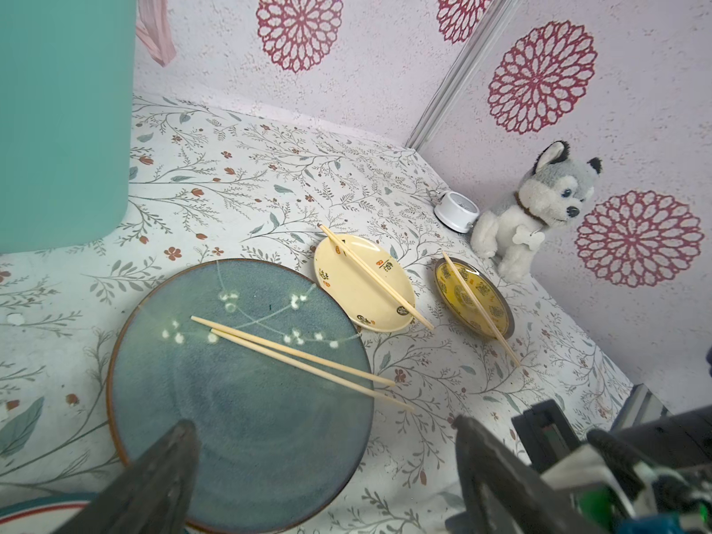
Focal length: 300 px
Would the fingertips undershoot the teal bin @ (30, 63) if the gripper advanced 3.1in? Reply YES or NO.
YES

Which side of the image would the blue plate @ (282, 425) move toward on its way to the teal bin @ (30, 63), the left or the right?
Left

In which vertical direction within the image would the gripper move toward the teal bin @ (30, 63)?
Up

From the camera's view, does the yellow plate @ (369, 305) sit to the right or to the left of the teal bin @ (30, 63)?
Right

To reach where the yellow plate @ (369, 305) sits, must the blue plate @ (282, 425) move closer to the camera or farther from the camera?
Farther

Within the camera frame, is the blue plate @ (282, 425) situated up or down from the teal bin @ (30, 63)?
Down

